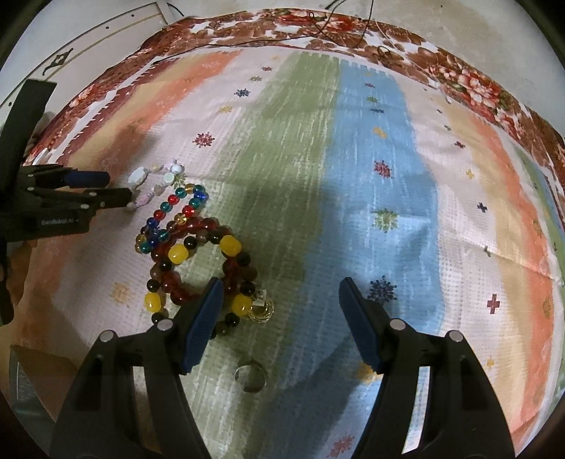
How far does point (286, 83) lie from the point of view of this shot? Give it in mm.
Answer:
284
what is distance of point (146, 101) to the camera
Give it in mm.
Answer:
276
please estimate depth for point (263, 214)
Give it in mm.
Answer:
171
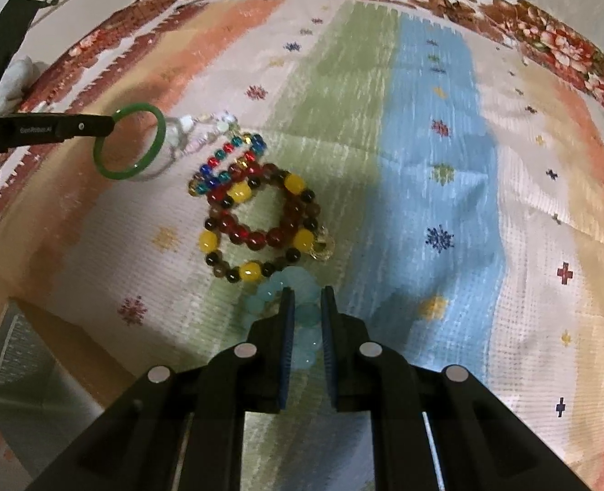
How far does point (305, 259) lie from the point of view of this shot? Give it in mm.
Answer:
186
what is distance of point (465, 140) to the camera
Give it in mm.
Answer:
222
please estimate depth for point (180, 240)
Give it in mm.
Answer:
191
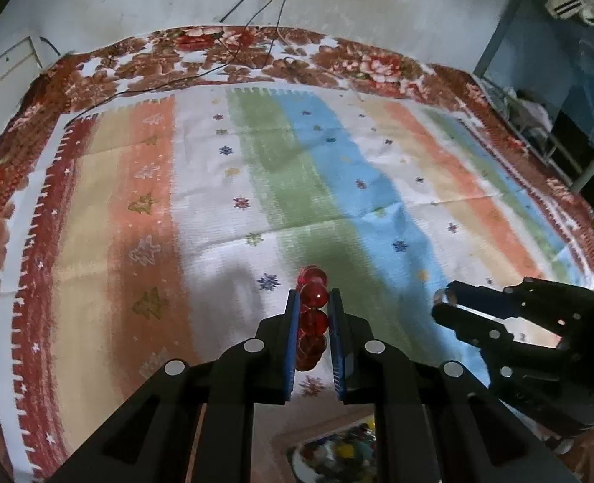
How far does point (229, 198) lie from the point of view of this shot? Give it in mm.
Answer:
330
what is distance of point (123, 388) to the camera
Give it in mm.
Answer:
171
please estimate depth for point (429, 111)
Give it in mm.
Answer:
731
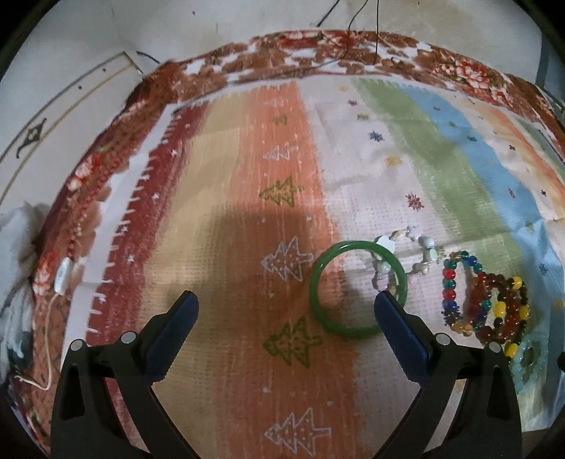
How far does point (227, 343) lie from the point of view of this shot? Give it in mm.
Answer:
141
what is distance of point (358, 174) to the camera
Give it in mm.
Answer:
216
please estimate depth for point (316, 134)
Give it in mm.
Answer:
264
